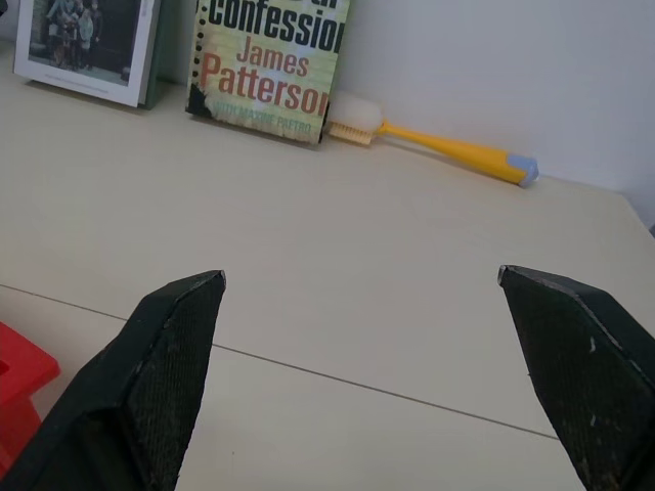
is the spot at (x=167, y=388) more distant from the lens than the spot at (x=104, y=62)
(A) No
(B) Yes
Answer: A
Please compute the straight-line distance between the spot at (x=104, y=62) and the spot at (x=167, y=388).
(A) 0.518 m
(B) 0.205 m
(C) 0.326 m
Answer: A
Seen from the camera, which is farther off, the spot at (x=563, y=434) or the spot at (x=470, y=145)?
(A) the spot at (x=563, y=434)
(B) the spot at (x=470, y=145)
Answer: B
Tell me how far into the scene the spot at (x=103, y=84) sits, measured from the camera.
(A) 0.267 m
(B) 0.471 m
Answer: B
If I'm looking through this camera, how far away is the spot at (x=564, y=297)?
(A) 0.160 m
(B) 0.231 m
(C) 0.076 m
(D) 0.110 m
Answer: C
